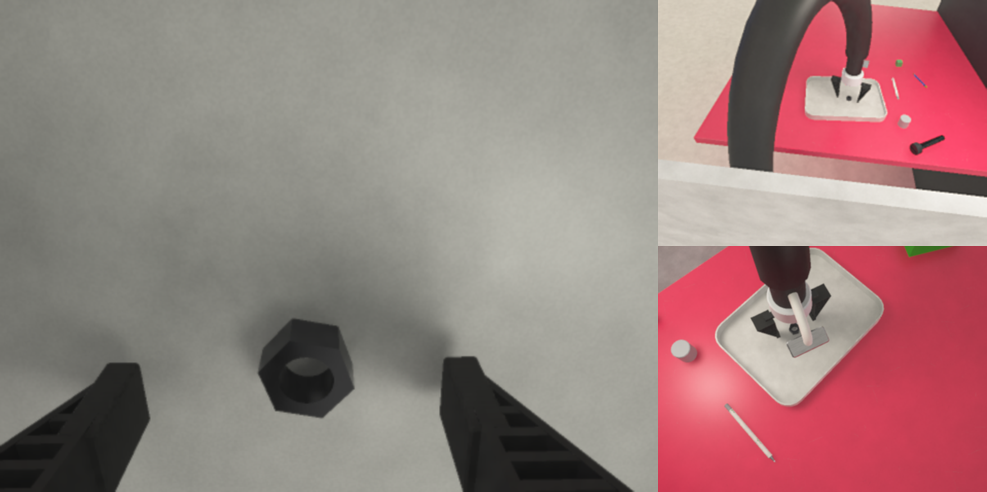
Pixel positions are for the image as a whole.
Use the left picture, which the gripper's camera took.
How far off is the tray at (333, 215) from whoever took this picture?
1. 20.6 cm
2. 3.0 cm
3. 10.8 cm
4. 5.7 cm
3
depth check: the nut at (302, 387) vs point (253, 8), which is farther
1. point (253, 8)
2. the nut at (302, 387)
2
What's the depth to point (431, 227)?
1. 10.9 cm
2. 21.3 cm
1
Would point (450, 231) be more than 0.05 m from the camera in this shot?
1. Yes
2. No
1
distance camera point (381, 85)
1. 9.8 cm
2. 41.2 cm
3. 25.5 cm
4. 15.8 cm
1
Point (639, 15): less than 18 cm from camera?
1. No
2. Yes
2
